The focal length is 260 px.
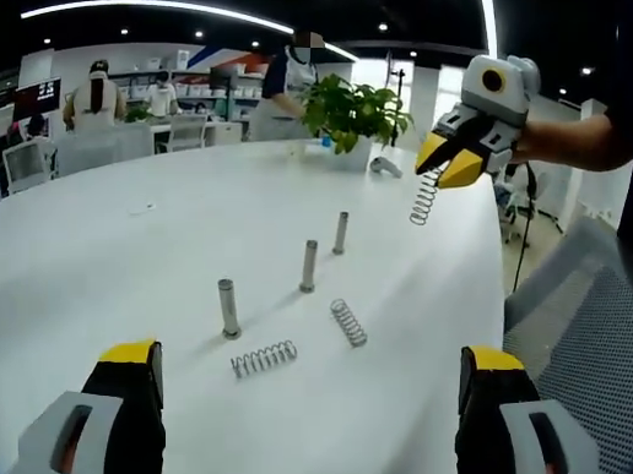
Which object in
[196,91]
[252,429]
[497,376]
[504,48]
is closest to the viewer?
[497,376]

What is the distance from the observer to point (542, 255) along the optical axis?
2445 millimetres

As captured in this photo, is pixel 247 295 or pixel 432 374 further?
pixel 247 295

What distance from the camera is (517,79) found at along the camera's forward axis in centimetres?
15.8

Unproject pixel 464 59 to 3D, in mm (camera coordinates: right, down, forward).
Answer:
(2928, -3492, 3614)

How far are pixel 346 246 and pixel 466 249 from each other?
22.1 cm

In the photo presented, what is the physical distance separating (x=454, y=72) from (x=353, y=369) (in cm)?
568.6

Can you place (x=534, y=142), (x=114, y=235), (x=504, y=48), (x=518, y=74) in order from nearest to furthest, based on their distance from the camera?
(x=518, y=74), (x=534, y=142), (x=114, y=235), (x=504, y=48)

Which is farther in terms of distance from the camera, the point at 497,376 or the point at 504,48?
the point at 504,48

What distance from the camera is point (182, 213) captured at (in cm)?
41.9

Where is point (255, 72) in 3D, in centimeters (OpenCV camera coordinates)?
(-129.5, -343.7, 456.4)

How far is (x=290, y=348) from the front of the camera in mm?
203

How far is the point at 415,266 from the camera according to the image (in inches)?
13.44

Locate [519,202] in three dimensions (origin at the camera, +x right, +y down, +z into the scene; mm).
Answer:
(2759, -437, 2717)

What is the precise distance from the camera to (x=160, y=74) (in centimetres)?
338.0

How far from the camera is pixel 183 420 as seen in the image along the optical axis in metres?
0.126

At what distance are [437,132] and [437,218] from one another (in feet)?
1.139

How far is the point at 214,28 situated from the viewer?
11.809ft

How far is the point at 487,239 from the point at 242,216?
0.480 meters

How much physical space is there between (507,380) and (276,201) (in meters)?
0.491

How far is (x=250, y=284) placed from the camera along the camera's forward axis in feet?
0.901

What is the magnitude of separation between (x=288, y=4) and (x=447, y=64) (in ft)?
10.714
